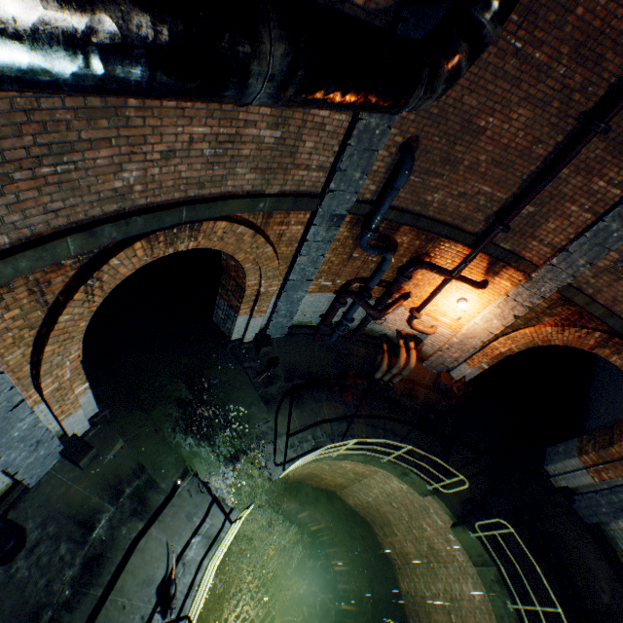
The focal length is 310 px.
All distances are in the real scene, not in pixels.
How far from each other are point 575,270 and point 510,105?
3.91m

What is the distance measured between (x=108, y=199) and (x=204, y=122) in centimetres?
139

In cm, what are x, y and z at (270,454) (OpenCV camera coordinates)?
(-98, 339, 741)

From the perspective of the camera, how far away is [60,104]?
2.54 m

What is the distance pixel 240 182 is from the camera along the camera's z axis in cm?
459

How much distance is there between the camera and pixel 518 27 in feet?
14.2

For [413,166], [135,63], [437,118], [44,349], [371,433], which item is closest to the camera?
[135,63]

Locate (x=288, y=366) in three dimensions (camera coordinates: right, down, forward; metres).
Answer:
(-0.65, 1.56, 8.84)

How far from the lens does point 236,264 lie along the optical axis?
6.59 m

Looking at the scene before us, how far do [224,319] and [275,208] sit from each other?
3932 millimetres

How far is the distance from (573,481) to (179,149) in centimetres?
1234

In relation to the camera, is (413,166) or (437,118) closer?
(437,118)

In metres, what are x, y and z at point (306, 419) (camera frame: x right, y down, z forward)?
(-0.14, 2.83, 8.20)

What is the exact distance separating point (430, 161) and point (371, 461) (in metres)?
7.48

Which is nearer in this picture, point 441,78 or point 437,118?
point 441,78

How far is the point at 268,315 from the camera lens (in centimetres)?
820

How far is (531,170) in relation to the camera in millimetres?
5926

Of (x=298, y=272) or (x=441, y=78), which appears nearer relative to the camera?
(x=441, y=78)

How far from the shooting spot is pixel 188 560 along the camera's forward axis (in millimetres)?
5715

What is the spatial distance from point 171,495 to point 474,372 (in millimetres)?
8924

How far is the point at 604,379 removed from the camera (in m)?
12.1

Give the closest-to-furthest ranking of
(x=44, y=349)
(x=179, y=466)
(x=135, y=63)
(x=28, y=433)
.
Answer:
(x=135, y=63) → (x=44, y=349) → (x=28, y=433) → (x=179, y=466)

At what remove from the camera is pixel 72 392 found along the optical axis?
4930 mm
